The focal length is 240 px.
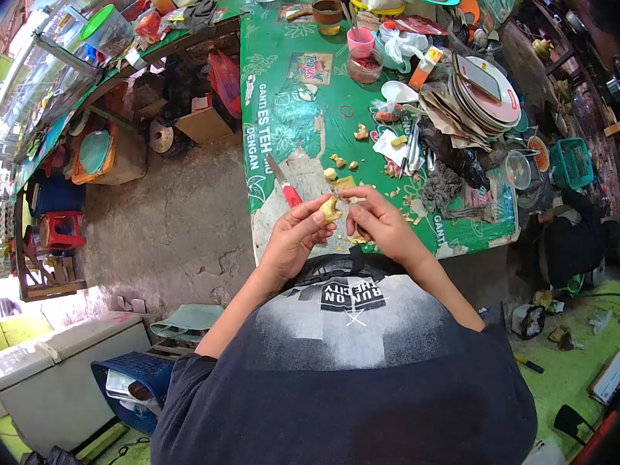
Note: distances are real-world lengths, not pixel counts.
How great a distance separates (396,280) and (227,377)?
0.755 ft

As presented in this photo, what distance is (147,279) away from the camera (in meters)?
1.42

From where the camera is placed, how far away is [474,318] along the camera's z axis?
0.32m

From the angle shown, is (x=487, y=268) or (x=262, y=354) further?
(x=487, y=268)

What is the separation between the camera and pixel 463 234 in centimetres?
49.9

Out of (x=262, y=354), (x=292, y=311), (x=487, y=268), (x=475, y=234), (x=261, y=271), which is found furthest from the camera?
(x=487, y=268)

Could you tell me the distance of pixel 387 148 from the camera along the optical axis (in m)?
0.52

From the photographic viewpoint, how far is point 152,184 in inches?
55.51

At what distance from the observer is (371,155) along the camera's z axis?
0.52 metres

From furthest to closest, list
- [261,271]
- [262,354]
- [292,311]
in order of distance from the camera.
[261,271] > [292,311] > [262,354]

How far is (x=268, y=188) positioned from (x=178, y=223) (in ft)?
3.83

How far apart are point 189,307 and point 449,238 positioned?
152.2 centimetres

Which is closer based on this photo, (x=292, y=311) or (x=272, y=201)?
(x=292, y=311)

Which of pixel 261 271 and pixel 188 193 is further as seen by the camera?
pixel 188 193

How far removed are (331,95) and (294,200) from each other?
28.5 cm

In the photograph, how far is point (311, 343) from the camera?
0.22m

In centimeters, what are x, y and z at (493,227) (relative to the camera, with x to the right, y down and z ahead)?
(47.9, -0.9, 48.8)

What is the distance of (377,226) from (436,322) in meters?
0.16

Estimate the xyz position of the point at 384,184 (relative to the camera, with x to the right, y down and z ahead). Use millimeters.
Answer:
(169, -108, 520)

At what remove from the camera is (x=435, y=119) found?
39.5 cm

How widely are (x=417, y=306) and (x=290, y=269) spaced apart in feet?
0.68

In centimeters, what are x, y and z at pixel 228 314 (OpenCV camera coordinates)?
(-13.4, 13.7, 36.4)

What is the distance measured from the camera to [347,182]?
1.730 ft
